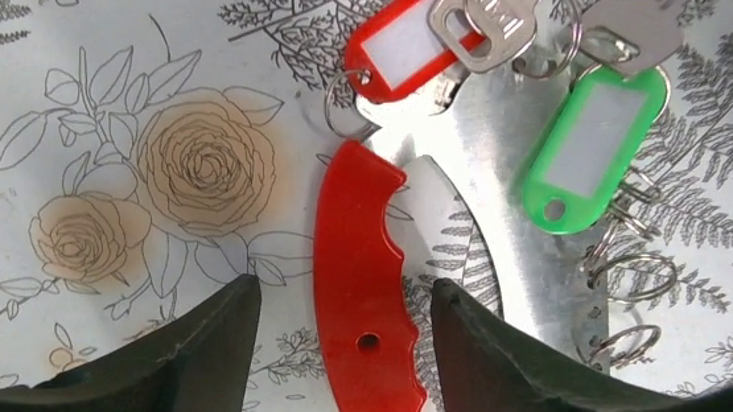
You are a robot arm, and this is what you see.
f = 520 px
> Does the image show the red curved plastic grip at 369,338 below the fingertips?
yes
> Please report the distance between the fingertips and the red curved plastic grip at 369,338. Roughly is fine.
~0.02 meters
